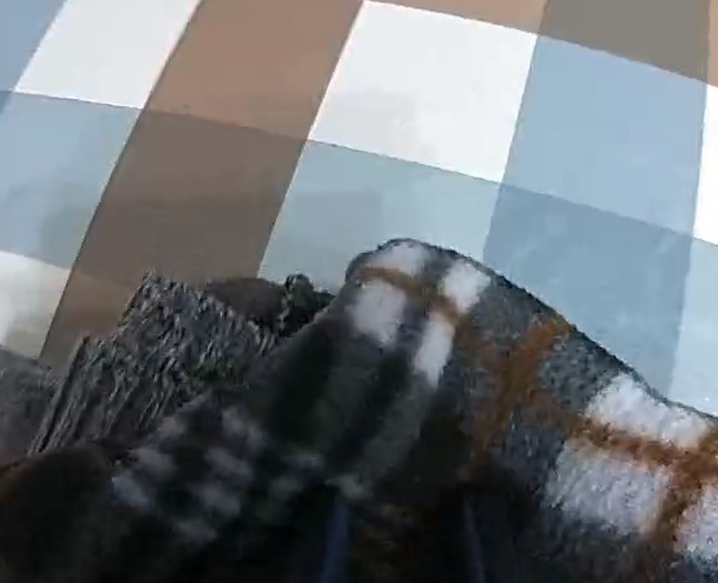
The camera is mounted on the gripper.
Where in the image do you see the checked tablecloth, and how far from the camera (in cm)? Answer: (383,3), 22.8 centimetres
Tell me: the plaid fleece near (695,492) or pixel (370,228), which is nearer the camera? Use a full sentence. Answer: Comparing the plaid fleece near (695,492) with pixel (370,228), the nearer to the camera is the plaid fleece near (695,492).
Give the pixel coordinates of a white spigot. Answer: No white spigot in view, so I can't say.
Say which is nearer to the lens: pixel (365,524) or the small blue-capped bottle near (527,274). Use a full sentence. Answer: This photo doesn't show any small blue-capped bottle.
